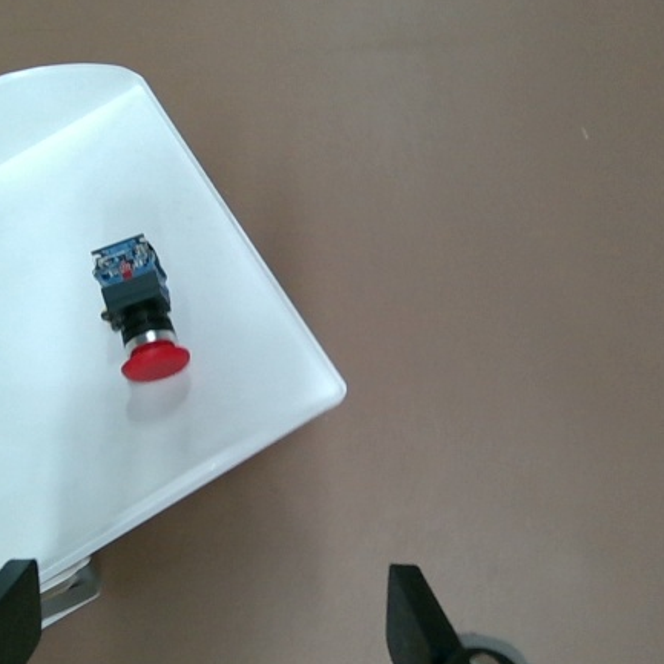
Q: In 3D, how far are the fingertips from the red cap in centimeters? Number only.
A: 17.5
